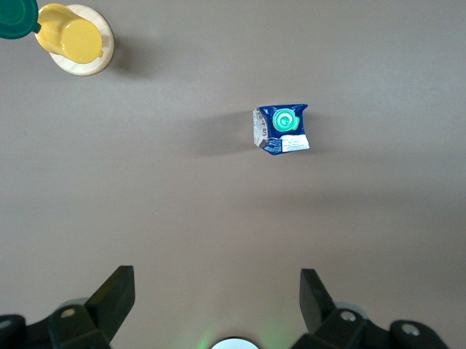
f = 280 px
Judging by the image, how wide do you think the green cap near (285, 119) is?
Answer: about 36 mm
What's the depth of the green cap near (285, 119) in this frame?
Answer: about 402 mm
